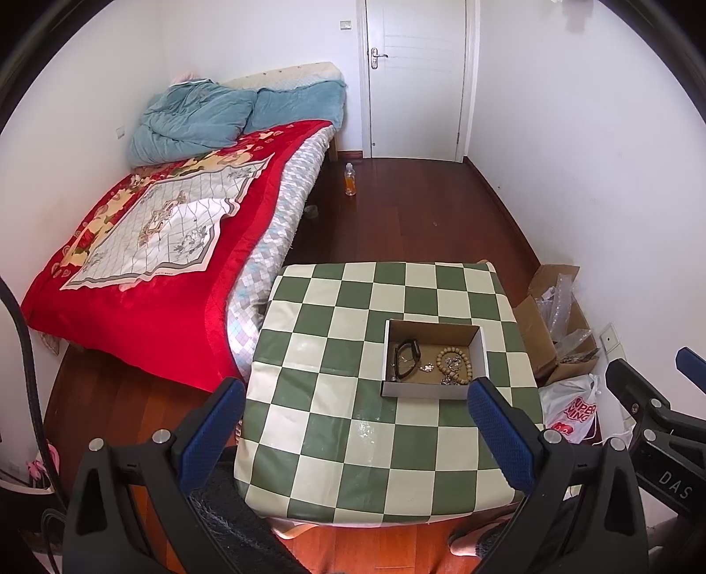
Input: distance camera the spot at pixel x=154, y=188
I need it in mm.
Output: approximately 1153 millimetres
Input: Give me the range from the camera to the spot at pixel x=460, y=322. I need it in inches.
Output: approximately 22.0 inches
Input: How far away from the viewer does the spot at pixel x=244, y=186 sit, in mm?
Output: approximately 911 millimetres
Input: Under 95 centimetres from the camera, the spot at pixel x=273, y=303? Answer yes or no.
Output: yes
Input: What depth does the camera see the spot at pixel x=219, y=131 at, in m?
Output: approximately 1.410 metres
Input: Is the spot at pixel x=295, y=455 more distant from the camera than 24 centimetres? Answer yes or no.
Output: yes
